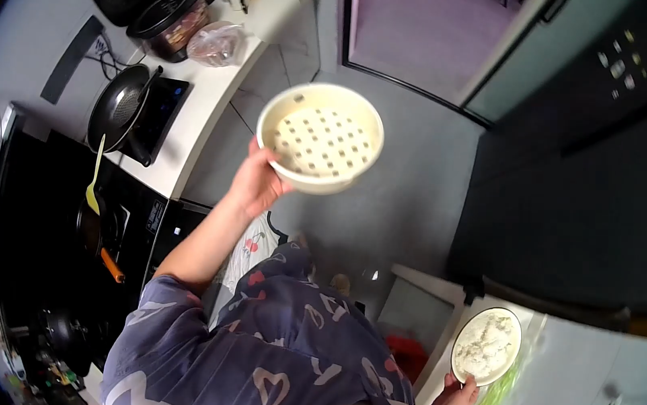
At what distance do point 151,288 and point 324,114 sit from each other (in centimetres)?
43.6

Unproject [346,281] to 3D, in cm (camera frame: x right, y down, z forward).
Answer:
(12.5, 43.7, 132.1)

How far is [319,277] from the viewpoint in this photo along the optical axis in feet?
4.901

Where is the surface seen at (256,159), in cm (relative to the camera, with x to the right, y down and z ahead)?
(-9.5, -6.1, 33.7)

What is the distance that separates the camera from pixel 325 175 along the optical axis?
42.4 centimetres

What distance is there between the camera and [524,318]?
17.54 inches

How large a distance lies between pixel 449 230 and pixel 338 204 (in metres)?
0.679

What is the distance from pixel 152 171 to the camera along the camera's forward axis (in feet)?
2.045

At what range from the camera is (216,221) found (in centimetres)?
33.7

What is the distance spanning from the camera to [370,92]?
1435 millimetres

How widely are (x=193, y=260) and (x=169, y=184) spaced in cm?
43.2

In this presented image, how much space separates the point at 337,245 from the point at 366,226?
0.199 meters

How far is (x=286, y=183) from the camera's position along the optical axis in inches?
16.41

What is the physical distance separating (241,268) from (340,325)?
3.758 ft

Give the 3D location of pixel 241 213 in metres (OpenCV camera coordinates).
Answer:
(-0.123, 0.017, 0.359)

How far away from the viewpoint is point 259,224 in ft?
4.585

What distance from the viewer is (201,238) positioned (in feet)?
1.067
